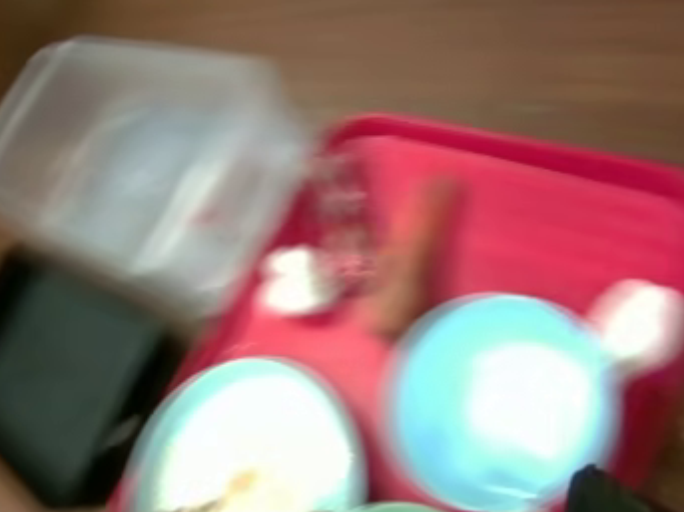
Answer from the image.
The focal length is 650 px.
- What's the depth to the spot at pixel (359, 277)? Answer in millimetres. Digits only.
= 473
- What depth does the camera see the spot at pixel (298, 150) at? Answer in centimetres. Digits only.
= 53.8
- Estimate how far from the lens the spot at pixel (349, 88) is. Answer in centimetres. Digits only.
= 56.9
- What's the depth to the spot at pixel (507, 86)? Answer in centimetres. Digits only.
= 49.8
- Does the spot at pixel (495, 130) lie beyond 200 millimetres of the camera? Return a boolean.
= True
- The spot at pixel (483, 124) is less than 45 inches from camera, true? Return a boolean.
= True
